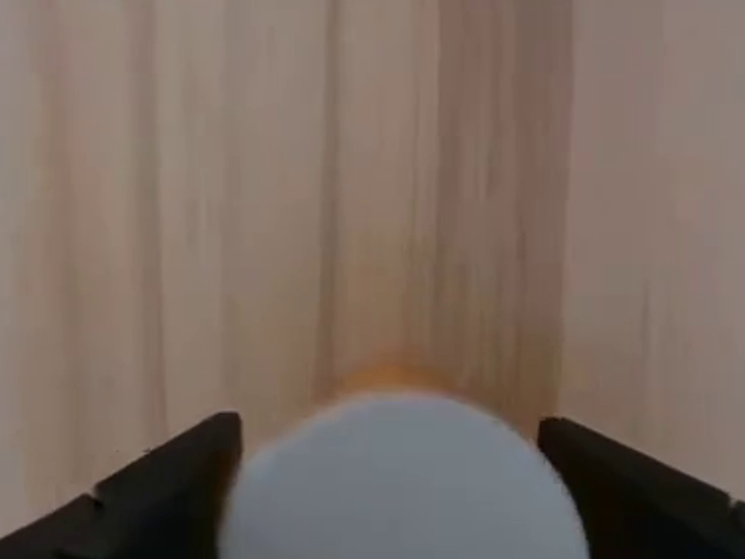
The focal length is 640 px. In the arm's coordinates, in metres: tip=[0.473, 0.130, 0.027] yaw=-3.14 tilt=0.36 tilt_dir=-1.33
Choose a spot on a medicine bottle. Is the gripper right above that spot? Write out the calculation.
Medicine bottle: pixel (398, 532)
Going straight down, the gripper lands at: (403, 451)
Gap right in the picture ~ -0.001 m
Gap up in the picture ~ -0.003 m
Picture right, in the arm's axes = (cos(yaw), sin(yaw)) = (cos(-3.14), sin(-3.14)) = (-1.000, -0.002)
Picture up, in the arm's axes = (-sin(yaw), cos(yaw)) = (0.002, -1.000)
Move = gap right * picture right + gap up * picture up = -0.001 * (-1.000, -0.002) + (-0.003) * (0.002, -1.000) = (0.001, 0.003) m
Goal = tip + move = (0.473, 0.130) + (0.001, 0.003) = (0.474, 0.133) m
Distance to move = sqrt(0.001**2 + 0.003**2) = 0.003 m
Lined up (within 0.02 m)? 0.003 < 0.02, so yes
